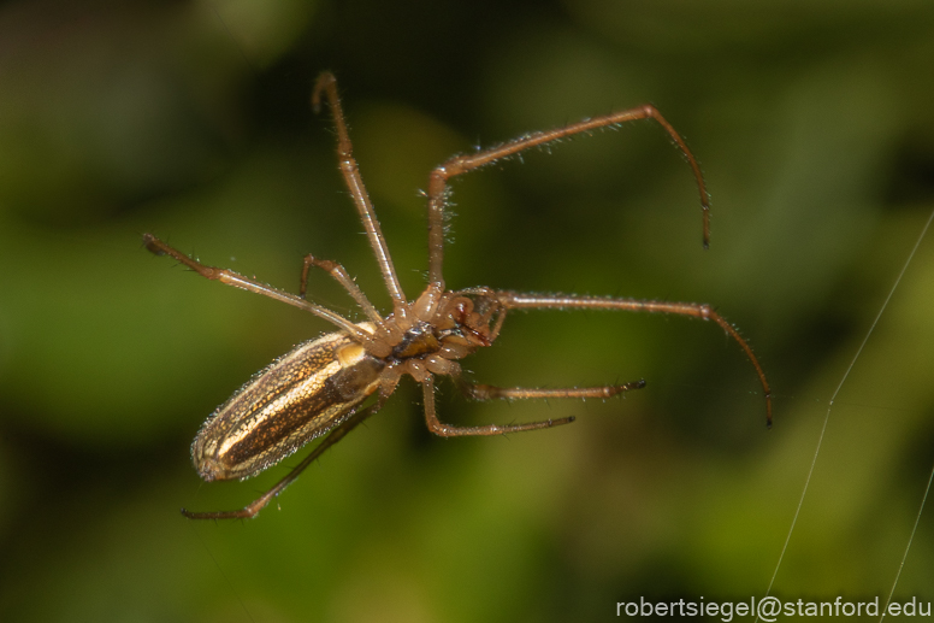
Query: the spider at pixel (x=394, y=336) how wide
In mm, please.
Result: around 11 millimeters
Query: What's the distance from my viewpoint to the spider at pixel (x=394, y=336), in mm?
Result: around 25 millimeters
